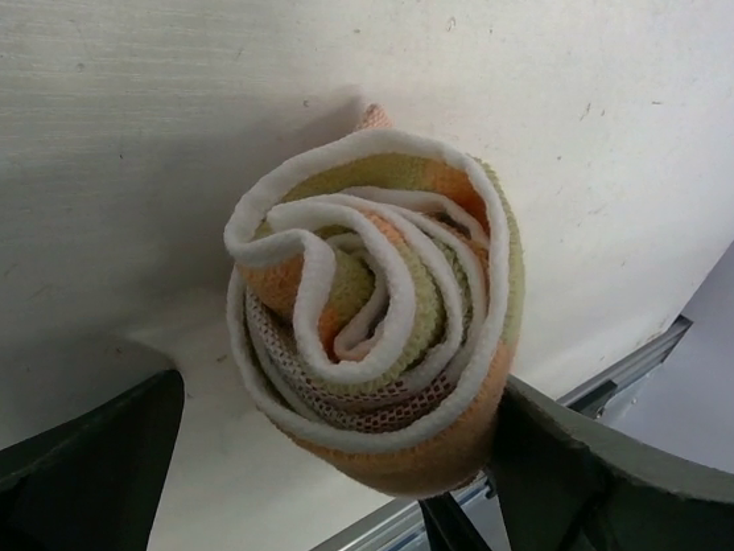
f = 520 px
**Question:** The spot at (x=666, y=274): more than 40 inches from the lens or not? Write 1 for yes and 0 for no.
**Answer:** 0

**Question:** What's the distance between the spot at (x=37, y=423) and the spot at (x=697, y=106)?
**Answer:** Approximately 32.8 centimeters.

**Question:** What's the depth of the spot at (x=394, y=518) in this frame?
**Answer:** Depth: 36.0 centimeters.

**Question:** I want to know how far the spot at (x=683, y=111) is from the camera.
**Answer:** 27.1 centimeters or so.

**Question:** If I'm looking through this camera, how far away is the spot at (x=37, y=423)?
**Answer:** That's 12.8 centimeters.

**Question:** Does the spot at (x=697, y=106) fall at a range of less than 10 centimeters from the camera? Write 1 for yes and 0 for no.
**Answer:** 0

